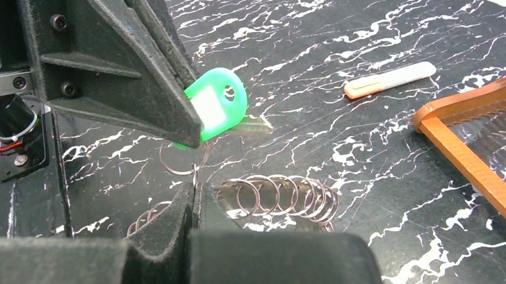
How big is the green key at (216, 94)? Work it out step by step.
Real size ≈ 2.2 cm
Edges: (208, 71), (228, 129)
Apparent size = √((228 − 208)² + (129 − 71)²) = 61 px
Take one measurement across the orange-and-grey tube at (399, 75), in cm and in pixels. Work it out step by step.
Real size ≈ 12.2 cm
Edges: (344, 92), (433, 65)
Apparent size = √((433 − 344)² + (92 − 65)²) = 93 px
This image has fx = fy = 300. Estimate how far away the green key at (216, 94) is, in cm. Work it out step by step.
Depth = focal length × real size / apparent size = 300 × 2.2 / 61 = 10.8 cm
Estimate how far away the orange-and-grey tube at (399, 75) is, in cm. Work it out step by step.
Depth = focal length × real size / apparent size = 300 × 12.2 / 93 = 39.4 cm
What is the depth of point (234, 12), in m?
0.599
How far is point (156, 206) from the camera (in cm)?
35.0
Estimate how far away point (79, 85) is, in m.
0.145
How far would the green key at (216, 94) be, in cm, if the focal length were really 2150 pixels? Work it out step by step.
Depth = focal length × real size / apparent size = 2150 × 2.2 / 61 = 77.5 cm
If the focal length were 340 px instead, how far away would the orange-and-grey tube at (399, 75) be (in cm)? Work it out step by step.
Depth = focal length × real size / apparent size = 340 × 12.2 / 93 = 44.6 cm
